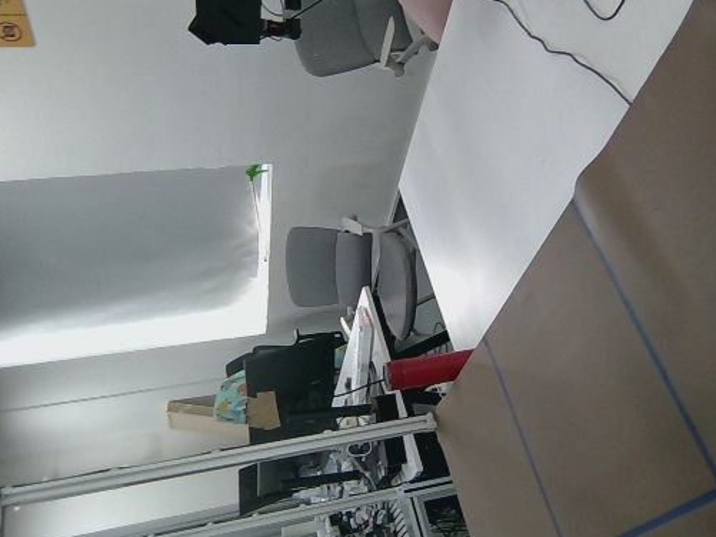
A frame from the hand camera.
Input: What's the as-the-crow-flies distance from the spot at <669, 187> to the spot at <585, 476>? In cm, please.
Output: 47.2 centimeters
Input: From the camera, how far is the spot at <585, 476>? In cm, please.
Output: 97.6 centimeters
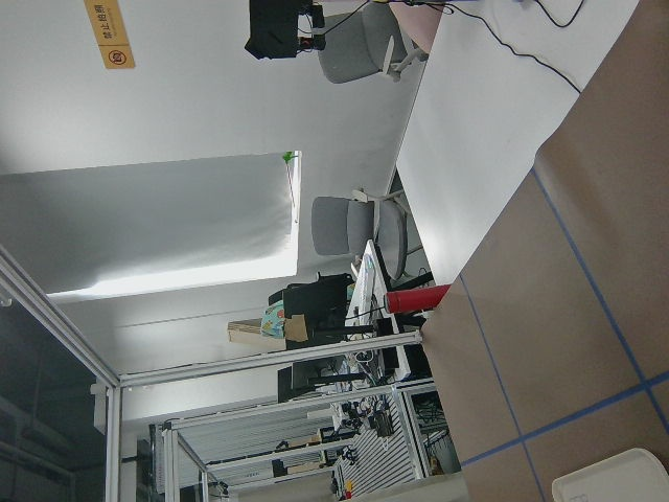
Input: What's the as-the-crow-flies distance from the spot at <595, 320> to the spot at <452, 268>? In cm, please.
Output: 73.7 centimeters
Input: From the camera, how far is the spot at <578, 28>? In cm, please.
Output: 86.1 centimeters
